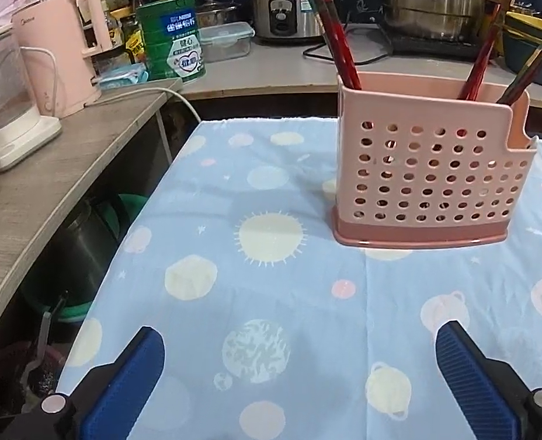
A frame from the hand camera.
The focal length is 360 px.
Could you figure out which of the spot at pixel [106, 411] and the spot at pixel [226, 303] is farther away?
spot at pixel [226, 303]

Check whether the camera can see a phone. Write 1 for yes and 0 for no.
0

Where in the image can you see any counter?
[273, 70]

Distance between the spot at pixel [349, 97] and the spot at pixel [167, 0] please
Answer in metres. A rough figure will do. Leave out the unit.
0.55

